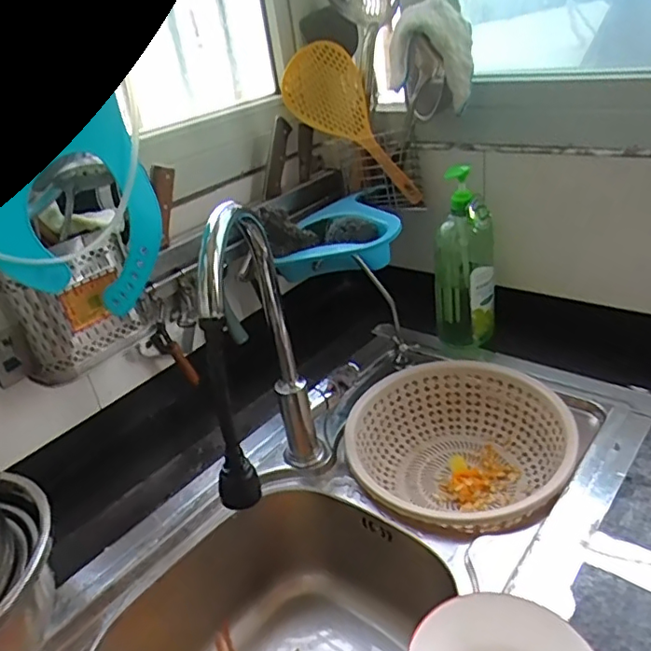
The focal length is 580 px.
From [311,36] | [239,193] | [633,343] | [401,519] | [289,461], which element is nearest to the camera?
[401,519]

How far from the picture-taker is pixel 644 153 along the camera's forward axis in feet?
2.795

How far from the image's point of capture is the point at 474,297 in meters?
0.966

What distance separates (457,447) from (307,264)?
0.382 m

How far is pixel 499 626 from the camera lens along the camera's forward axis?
1.608 feet

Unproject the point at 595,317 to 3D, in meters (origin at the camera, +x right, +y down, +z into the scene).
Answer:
(0.442, -0.013, 0.944)

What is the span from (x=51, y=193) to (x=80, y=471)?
43.2 cm

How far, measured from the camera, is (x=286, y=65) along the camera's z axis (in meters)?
1.122

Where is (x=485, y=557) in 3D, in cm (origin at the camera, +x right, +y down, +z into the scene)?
(17.4, 25.2, 62.6)

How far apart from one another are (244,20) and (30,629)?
42.71 inches

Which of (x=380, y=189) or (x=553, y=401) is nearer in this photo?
(x=553, y=401)

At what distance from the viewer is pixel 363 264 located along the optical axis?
3.097 feet

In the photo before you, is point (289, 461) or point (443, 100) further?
point (443, 100)

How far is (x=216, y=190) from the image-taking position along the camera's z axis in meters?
1.001

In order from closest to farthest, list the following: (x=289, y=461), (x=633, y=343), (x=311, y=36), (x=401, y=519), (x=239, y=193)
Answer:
(x=401, y=519)
(x=289, y=461)
(x=633, y=343)
(x=239, y=193)
(x=311, y=36)

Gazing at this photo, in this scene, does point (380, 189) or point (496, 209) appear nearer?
point (380, 189)

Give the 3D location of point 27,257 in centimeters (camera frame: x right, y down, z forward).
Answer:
(-27.4, -6.2, 53.1)

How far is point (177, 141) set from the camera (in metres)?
1.021

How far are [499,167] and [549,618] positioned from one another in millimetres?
806

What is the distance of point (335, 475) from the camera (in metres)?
0.807

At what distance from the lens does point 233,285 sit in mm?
1049

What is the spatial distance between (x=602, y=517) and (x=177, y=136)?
87.5 centimetres

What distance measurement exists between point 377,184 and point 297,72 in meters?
0.265
